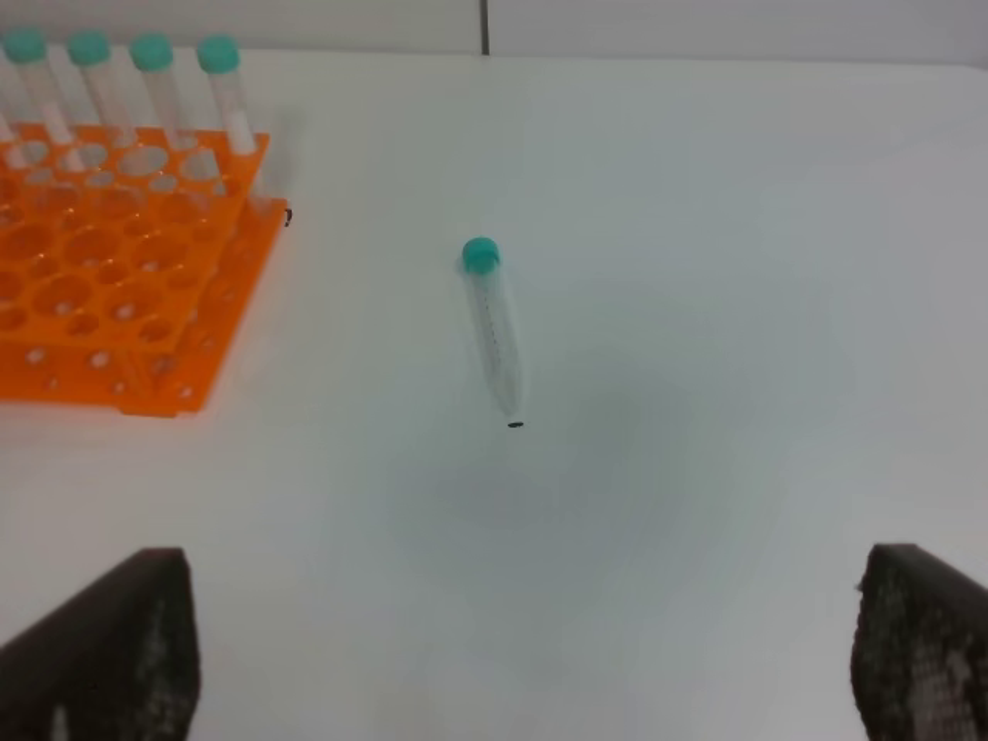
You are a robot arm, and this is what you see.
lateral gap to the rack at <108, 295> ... 19.3 centimetres left
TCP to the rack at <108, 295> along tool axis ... 34.9 centimetres
